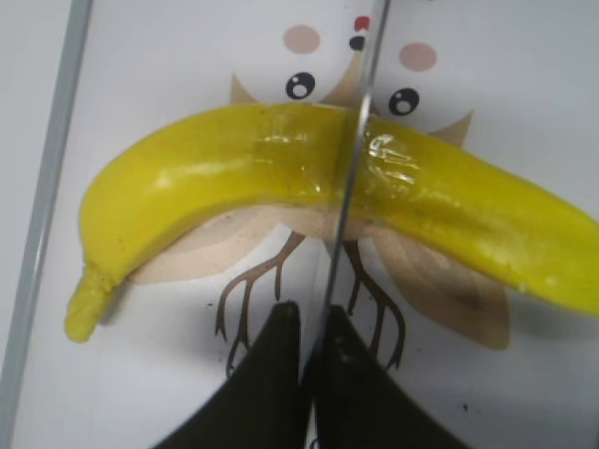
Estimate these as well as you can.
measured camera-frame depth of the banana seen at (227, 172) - 13.3cm
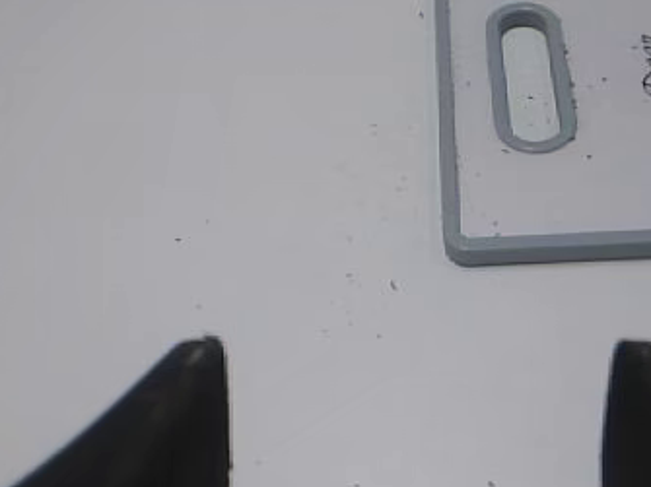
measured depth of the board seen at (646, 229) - 41.5cm
